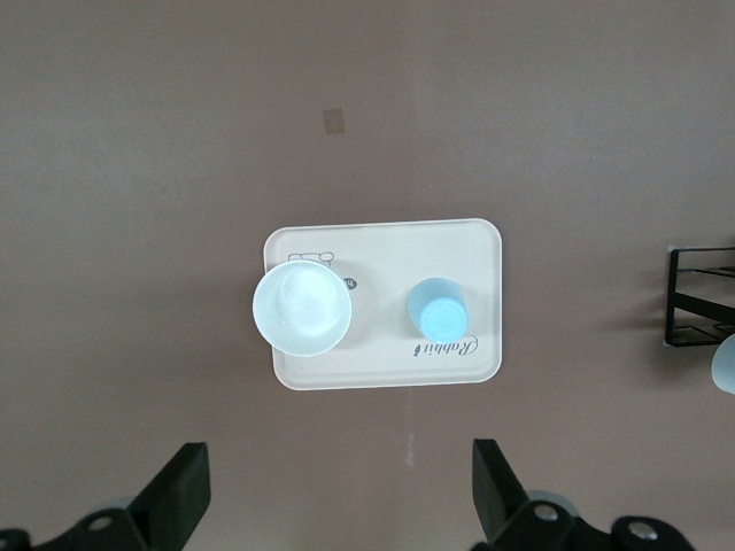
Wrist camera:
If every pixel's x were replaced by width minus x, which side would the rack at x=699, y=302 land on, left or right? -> left
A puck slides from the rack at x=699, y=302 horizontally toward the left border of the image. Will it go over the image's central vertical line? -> yes
